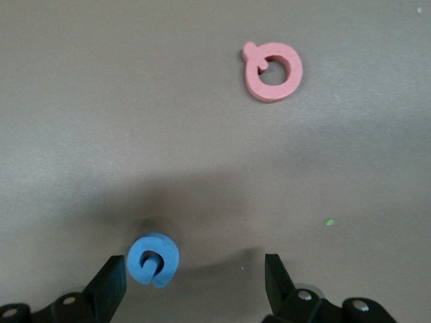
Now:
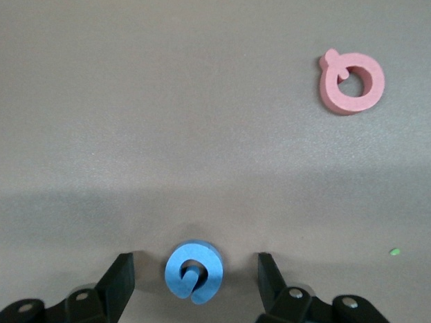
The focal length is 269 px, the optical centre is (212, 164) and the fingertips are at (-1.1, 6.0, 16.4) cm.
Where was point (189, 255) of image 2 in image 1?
[145, 247]
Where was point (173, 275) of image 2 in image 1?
[135, 265]
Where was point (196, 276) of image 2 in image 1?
[154, 264]
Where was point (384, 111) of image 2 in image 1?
[309, 93]
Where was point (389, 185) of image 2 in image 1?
[318, 162]
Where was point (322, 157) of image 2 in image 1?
[255, 144]
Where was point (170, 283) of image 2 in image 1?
[133, 272]
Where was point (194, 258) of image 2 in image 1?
[150, 249]
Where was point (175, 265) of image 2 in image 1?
[134, 256]
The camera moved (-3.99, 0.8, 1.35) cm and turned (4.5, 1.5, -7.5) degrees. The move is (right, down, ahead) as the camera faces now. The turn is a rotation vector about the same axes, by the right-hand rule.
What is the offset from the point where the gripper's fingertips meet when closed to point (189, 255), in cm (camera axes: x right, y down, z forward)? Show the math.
Same point in image 1: (145, 247)
Lens distortion: small
Corrected for the turn = (145, 247) rotated by (-4.5, -1.5, 7.5) degrees = (124, 261)
Parallax in x = 124 - 189 = -65 px
Pixels from centre = 124 - 212 = -88 px
Depth = (focal length · move right - pixels from centre · move ahead) / parallax = (269 · (-3.99) - (-88) · 1.35) / (-65) = (-1073.31 - (-118.8)) / (-65) = -954.51 / (-65) = 14.7 cm
Right of the camera = (x - centre x) · depth / focal length = (189 - 212) · 14.7 / 269 = -1.3 cm
Down from the camera = (y - centre y) · depth / focal length = (255 - 164) · 14.7 / 269 = 5.0 cm
From the fingertips = (right, down, depth) - fingertips = (-1.3, 5.0, 14.7) - (-1.1, 6.0, 16.4) = (-0.2, -1.0, -1.7) cm
Between the fingers? maybe
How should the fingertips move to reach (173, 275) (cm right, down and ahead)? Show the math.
Same point in image 1: (135, 265)
Lens distortion: small
Corrected for the turn = (135, 265) rotated by (-4.5, -1.5, 7.5) degrees = (110, 279)
Parallax in x = 110 - 173 = -63 px
Pixels from centre = 110 - 212 = -102 px
Depth = (focal length · move right - pixels from centre · move ahead) / parallax = (269 · (-3.99) - (-102) · 1.35) / (-63) = (-1073.31 - (-137.7)) / (-63) = -935.61 / (-63) = 14.9 cm
Right of the camera = (x - centre x) · depth / focal length = (173 - 212) · 14.9 / 269 = -2.2 cm
Down from the camera = (y - centre y) · depth / focal length = (275 - 164) · 14.9 / 269 = 6.1 cm
From the fingertips = (right, down, depth) - fingertips = (-2.2, 6.1, 14.9) - (-1.1, 6.0, 16.4) = (-1.1, 0.1, -1.5) cm
Between the fingers? yes
